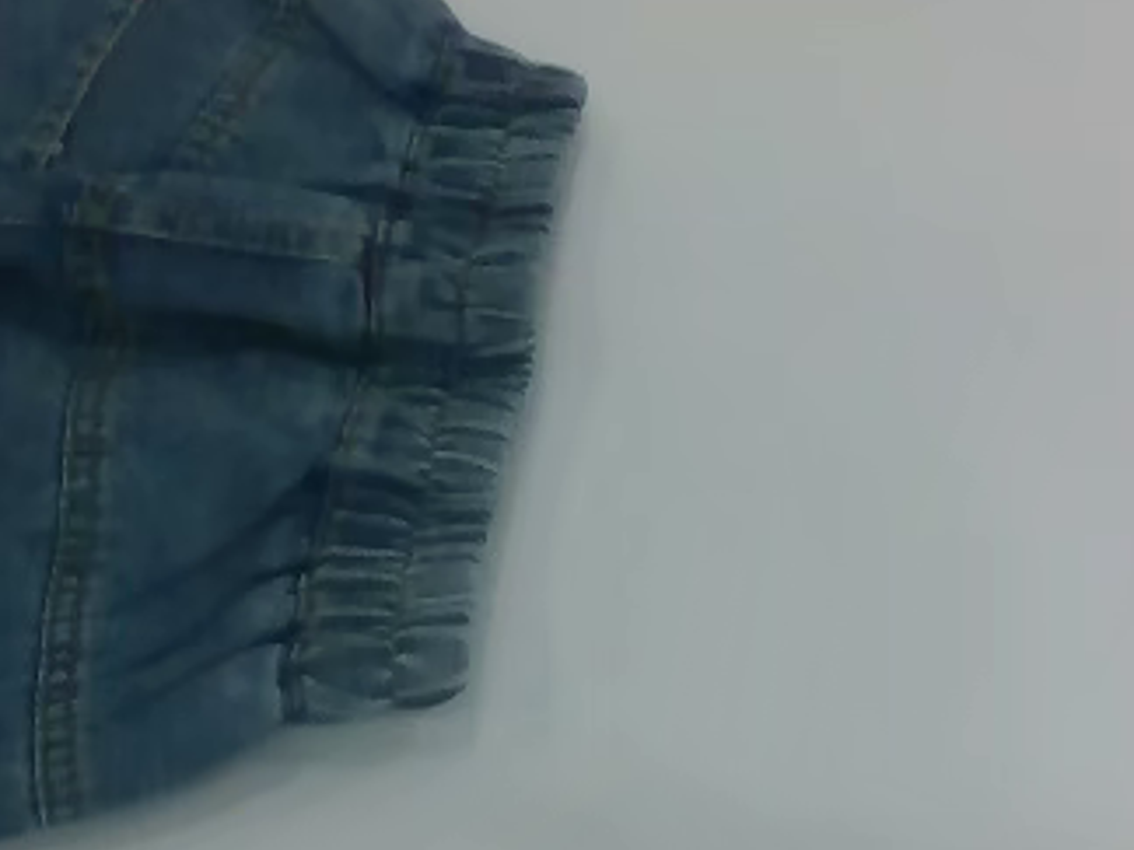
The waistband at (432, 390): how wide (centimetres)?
3.6

